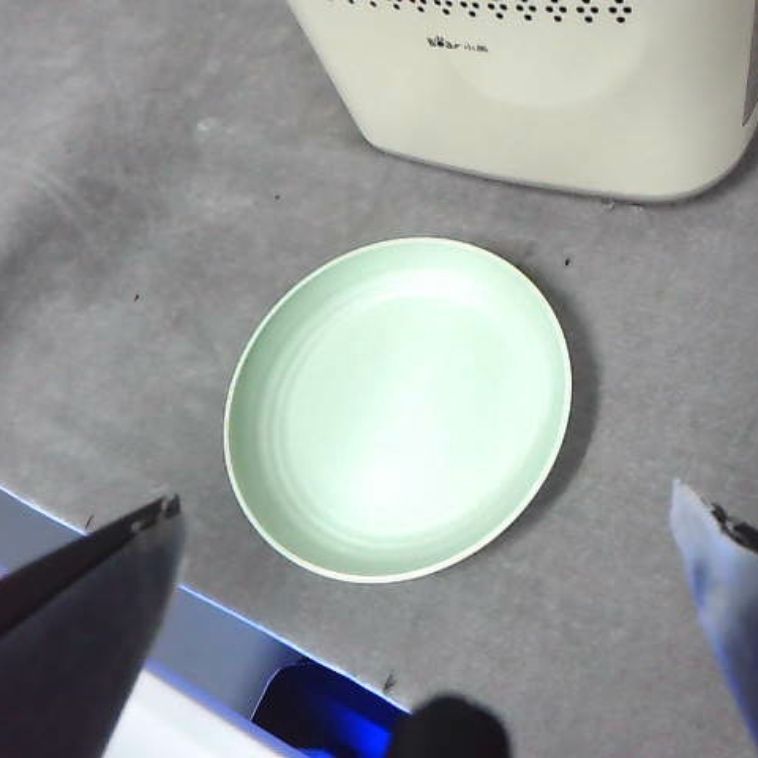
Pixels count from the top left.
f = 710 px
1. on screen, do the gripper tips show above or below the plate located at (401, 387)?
below
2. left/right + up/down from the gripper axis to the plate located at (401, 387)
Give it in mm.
left by 20 millimetres, then down by 79 millimetres
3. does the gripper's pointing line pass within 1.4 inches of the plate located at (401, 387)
no
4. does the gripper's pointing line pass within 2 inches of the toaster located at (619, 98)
no
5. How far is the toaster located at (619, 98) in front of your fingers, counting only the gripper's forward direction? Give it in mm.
234 millimetres
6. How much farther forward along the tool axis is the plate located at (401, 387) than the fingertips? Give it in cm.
25.8 centimetres
